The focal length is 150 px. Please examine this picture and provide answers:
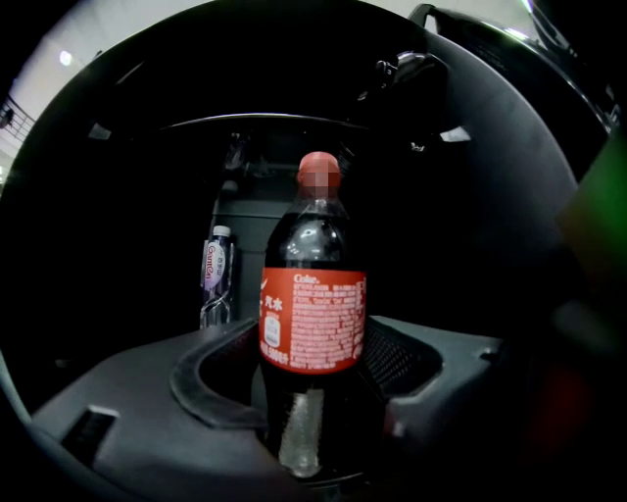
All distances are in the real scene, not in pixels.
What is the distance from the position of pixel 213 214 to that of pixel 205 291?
0.155m

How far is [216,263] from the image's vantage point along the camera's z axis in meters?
0.208

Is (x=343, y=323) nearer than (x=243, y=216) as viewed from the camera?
Yes

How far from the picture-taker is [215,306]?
0.667 ft

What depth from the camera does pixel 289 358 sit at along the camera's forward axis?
59mm

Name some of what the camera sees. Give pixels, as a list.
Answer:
- small water bottle (217, 270)

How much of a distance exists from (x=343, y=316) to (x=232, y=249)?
0.240 meters

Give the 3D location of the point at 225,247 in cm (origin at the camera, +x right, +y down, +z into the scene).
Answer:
(-14.5, -0.2, 22.6)

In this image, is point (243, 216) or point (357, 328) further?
point (243, 216)

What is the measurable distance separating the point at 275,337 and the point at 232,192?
0.309 metres

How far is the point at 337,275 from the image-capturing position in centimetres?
6.5

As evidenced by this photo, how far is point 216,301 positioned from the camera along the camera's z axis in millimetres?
205

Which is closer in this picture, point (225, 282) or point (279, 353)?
point (279, 353)

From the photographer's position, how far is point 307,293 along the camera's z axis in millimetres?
62

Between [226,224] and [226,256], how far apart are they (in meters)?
0.078

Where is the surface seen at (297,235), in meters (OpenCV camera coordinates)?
(-0.008, -0.006, 0.072)

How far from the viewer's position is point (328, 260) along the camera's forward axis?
0.215 feet

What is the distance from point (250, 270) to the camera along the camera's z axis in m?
0.257
